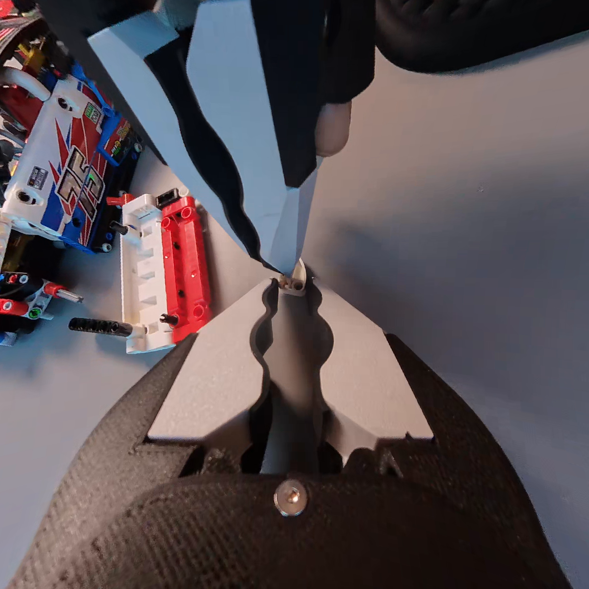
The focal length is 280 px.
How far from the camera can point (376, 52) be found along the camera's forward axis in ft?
0.68

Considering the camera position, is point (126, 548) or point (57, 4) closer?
point (126, 548)

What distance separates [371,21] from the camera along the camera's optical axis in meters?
0.08

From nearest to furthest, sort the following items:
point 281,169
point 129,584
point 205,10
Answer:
point 129,584
point 205,10
point 281,169

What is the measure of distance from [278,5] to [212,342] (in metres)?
0.08

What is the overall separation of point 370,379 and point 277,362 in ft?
0.25

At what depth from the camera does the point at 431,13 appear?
0.18m

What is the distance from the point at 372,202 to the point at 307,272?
0.191 ft

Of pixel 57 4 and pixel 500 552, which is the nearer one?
pixel 500 552

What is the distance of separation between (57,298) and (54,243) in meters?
0.04

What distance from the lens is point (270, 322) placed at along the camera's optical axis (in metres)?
0.11

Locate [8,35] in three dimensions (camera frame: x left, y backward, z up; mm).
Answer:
(151, -152, 136)

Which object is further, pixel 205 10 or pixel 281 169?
pixel 281 169

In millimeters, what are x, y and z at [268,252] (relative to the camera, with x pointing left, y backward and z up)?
(11, -120, 18)

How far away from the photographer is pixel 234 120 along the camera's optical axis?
7.8cm

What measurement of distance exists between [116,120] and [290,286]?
0.17 meters

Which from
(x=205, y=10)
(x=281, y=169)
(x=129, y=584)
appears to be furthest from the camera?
(x=281, y=169)

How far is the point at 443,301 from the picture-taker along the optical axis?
145 mm

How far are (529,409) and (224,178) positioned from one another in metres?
0.17

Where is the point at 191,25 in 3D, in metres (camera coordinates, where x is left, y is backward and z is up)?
(0.031, -0.087, 0.080)

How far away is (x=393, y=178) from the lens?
0.17 meters

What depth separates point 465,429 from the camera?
0.07 metres

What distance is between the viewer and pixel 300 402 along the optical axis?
0.454 ft
